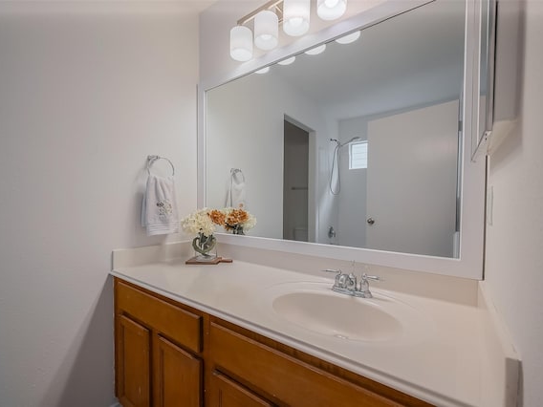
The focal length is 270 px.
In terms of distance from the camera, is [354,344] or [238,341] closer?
[354,344]

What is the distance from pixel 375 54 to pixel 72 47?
1377 millimetres

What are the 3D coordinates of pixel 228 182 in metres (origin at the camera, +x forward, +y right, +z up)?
(1.71, -0.27, 0.14)

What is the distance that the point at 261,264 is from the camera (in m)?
1.50

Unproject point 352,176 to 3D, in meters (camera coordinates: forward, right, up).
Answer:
(1.22, 0.37, 0.12)

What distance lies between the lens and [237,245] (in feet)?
5.33

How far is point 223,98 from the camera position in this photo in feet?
5.62

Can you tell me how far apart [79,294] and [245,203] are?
95 cm

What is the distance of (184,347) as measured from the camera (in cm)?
102

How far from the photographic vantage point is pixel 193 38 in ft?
5.81

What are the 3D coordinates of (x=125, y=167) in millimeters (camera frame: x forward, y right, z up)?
(1452, -783, 192)

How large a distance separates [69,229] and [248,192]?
0.91m

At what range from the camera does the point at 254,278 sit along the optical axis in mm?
1240

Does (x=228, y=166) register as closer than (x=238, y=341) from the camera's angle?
No

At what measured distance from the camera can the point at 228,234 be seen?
168 centimetres

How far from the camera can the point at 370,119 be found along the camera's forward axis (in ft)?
3.83

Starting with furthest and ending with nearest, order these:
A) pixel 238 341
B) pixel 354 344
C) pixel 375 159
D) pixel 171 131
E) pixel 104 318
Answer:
pixel 171 131 > pixel 104 318 > pixel 375 159 > pixel 238 341 > pixel 354 344

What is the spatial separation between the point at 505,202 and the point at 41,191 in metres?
1.64

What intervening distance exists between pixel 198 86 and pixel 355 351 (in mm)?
1766

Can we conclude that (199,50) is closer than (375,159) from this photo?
No

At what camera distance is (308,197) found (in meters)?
1.37

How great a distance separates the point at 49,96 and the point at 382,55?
1463mm

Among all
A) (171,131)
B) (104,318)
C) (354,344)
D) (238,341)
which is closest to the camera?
(354,344)
